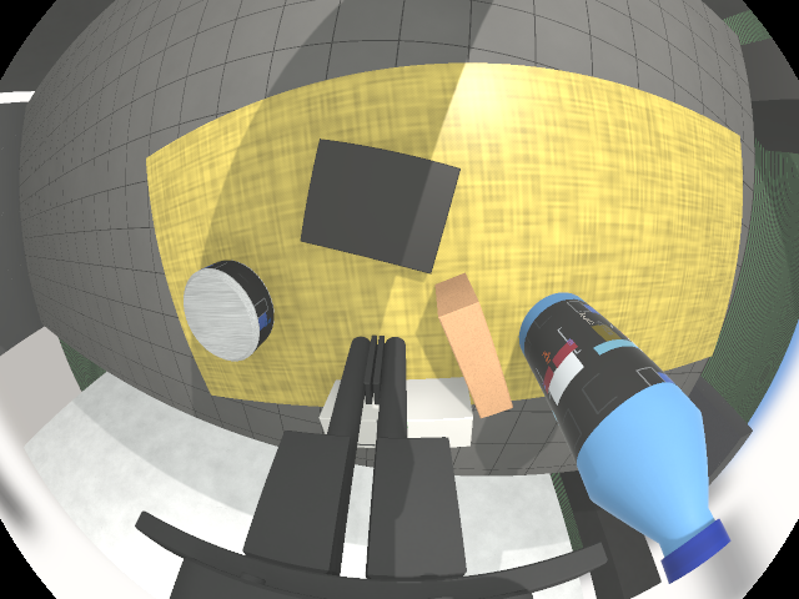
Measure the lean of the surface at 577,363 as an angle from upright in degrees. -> 0
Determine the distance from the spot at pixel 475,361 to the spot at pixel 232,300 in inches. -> 7
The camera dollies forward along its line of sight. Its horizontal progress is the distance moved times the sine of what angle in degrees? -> 22
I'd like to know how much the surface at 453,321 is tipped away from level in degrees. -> 1
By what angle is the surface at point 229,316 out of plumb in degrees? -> 90
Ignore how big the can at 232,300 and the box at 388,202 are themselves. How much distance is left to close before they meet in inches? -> 2
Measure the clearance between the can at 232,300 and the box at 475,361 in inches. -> 5
